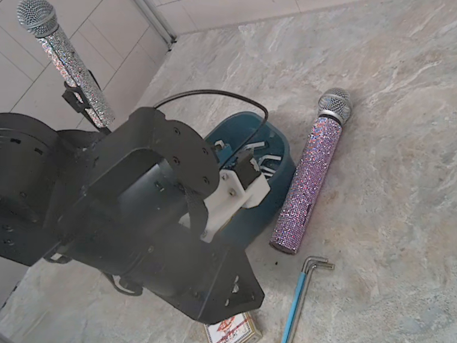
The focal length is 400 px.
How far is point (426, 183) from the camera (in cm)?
48.4
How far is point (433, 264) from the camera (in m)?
0.427
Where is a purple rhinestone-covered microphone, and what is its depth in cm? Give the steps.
Pixel: (335, 109)
Edges: (284, 252), (340, 89)
Apparent span = sqrt((340 - 284)^2 + (252 - 89)^2) = 172 px
Real span ≈ 23.4 cm
Depth = focal length * real span / apparent span = 400 * 23.4 / 172 = 54.4 cm
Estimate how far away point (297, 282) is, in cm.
48.2
